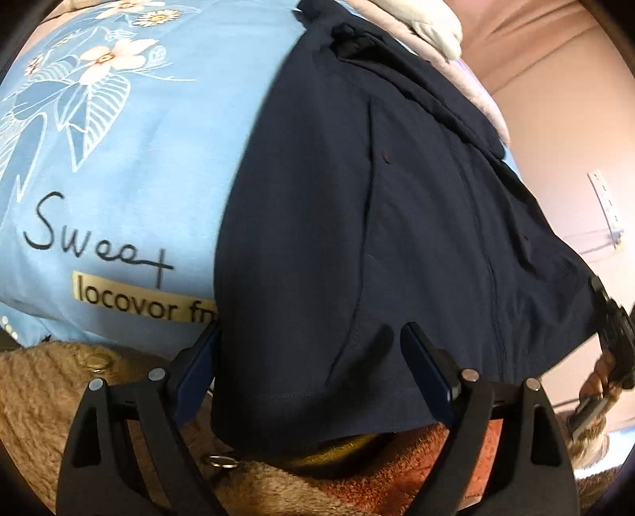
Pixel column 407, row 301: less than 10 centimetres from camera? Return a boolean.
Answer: False
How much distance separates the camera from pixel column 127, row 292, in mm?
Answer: Approx. 77 millimetres
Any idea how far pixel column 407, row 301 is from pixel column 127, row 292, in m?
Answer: Approx. 0.143 metres
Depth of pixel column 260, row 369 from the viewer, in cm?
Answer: Approx. 8.9 centimetres
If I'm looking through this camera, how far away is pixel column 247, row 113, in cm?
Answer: Approx. 12.7 centimetres
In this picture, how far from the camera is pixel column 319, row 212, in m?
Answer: Approx. 0.121 metres
